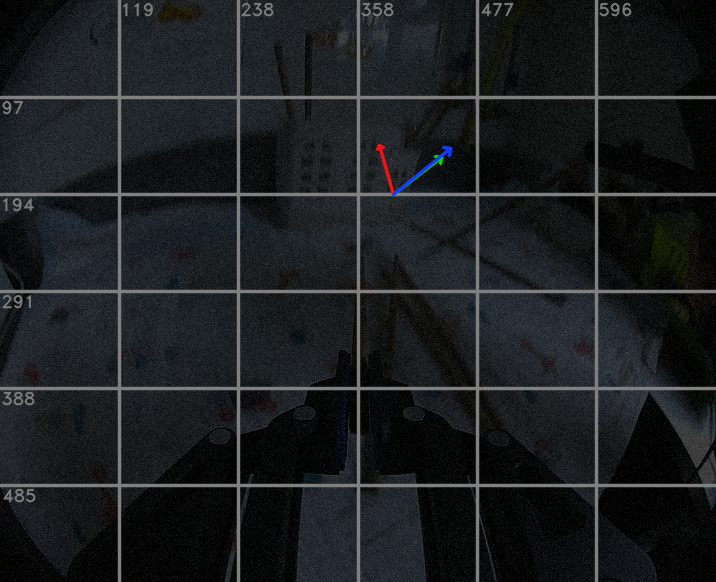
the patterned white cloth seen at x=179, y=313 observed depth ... 0.210m
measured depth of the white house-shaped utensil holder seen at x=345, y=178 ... 0.316m
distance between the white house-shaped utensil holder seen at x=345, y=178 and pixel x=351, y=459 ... 0.293m
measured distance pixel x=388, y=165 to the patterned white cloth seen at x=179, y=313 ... 0.297m
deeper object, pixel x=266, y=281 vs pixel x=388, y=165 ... pixel x=388, y=165
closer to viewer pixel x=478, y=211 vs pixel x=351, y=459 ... pixel x=351, y=459
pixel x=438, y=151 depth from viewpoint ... 0.474m
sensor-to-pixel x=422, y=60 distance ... 0.351m
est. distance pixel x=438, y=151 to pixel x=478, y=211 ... 0.140m
